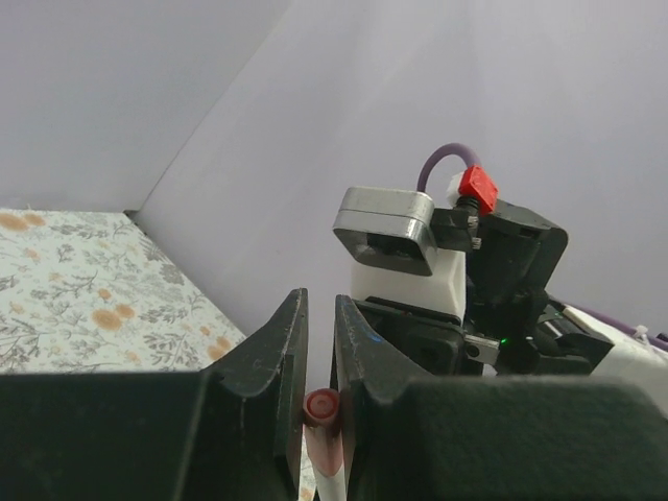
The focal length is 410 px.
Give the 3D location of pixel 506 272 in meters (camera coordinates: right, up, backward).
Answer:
(0.104, -0.011, -0.234)

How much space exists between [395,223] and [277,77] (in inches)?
28.26

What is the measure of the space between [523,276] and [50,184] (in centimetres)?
69.9

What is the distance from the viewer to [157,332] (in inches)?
23.96

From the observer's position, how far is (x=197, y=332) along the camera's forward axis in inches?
26.84

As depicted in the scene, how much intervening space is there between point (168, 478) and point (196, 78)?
2.676ft

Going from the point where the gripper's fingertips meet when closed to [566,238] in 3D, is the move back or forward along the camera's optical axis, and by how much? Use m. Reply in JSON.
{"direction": "forward", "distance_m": 0.100}

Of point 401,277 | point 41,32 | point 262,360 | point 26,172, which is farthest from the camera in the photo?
point 26,172

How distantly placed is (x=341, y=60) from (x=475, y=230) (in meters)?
0.683

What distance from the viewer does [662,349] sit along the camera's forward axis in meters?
0.370

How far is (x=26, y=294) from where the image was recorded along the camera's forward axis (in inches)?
19.46

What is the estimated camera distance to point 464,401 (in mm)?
33

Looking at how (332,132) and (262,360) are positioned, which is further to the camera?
(332,132)

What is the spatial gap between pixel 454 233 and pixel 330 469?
10.3 centimetres

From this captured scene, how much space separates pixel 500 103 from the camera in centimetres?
68.8

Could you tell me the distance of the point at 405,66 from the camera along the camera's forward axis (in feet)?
2.394

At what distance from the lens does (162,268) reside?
0.765m

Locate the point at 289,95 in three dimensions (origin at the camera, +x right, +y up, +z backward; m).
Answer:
(-0.070, 0.307, -0.790)

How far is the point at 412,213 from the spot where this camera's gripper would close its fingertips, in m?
0.055

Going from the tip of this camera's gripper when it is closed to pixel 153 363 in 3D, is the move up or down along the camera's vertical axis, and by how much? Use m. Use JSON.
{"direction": "down", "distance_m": 0.131}

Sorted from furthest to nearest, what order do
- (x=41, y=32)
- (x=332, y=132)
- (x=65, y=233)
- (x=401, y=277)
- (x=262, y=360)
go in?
1. (x=332, y=132)
2. (x=65, y=233)
3. (x=41, y=32)
4. (x=401, y=277)
5. (x=262, y=360)

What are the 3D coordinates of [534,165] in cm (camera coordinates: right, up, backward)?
(34.8, 14.8, -67.7)

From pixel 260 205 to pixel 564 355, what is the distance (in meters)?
0.637

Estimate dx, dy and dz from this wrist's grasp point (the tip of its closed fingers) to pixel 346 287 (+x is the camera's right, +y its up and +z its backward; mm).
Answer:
(39, -45, -626)

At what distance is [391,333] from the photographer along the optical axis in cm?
19.2

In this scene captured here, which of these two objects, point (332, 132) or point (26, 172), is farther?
point (332, 132)

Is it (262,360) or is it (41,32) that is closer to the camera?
(262,360)
